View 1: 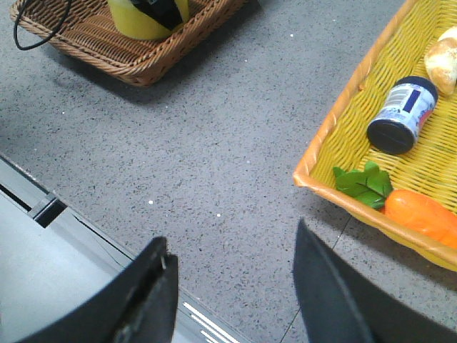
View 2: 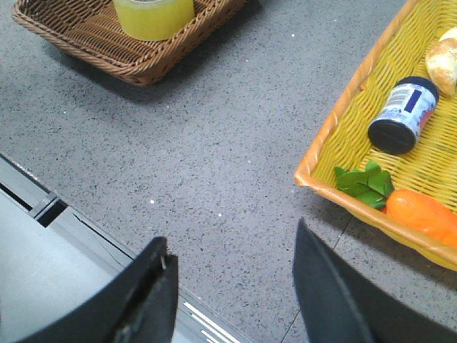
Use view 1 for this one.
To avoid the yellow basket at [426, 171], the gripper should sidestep left.
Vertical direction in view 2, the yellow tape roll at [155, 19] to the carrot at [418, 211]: down.
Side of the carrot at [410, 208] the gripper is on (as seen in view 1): left
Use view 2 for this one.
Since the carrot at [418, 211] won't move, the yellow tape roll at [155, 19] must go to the right in the image to meet it.
